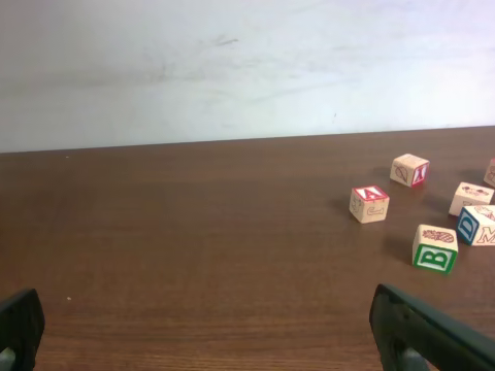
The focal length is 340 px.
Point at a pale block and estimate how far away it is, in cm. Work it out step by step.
Pixel: (484, 228)
Opposite edges: (485, 206), (485, 244)
Size in pixels = 244 − 206 = 38 px
Physical size ≈ 3.8 cm
Depth = focal length × physical size / size in pixels = 340 × 3.8 / 38 = 34.0 cm
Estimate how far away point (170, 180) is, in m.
0.515
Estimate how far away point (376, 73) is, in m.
0.551
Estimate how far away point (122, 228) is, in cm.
42.2
